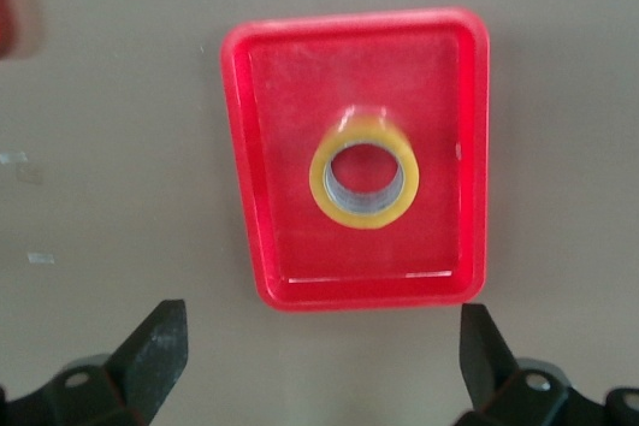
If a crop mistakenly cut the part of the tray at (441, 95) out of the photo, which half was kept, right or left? left
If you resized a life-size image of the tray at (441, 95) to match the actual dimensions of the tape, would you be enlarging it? no
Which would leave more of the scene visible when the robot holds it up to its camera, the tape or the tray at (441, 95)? the tape
